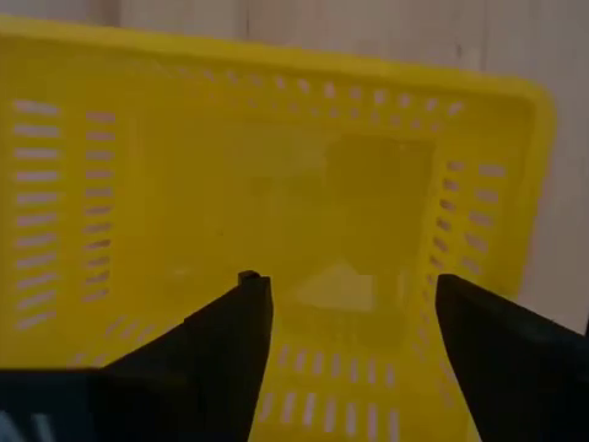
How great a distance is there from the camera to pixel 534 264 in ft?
0.517

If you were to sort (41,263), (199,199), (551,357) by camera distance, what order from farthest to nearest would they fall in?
(199,199), (41,263), (551,357)

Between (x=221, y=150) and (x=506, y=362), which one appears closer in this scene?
(x=506, y=362)

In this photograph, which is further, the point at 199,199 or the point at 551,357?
the point at 199,199

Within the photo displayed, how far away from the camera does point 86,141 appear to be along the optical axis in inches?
6.21

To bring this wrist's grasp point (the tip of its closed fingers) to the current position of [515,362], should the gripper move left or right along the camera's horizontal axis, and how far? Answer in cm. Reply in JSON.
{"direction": "right", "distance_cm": 2.1}

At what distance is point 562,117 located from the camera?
0.483 ft

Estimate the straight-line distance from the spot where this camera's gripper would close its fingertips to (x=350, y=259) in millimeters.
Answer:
61

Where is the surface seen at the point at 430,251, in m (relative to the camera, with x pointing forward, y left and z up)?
(0.160, -0.056, -0.012)

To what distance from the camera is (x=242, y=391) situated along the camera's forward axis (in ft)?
0.264

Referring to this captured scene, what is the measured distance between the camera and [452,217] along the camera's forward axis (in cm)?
14.5

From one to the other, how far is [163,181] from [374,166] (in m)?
0.090

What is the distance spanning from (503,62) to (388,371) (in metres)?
0.133

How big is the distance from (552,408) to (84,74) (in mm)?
157

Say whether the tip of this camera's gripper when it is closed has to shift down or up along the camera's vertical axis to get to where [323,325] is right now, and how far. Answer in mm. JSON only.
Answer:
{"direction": "down", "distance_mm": 26}

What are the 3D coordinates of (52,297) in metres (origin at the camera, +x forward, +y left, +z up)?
(0.150, 0.088, -0.028)

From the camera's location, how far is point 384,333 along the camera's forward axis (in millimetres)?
171

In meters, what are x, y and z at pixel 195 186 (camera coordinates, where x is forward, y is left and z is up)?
(0.173, 0.042, 0.015)

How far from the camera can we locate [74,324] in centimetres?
16.0

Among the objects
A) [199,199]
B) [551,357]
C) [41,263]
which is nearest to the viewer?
[551,357]

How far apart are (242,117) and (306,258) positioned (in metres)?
0.065

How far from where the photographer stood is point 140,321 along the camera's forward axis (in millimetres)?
180

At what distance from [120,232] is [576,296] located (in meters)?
0.197

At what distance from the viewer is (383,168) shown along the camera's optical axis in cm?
16.0

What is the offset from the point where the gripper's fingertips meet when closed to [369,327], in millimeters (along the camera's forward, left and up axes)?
(63, -15, -26)

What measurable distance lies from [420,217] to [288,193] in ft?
0.183

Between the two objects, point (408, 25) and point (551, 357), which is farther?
point (408, 25)
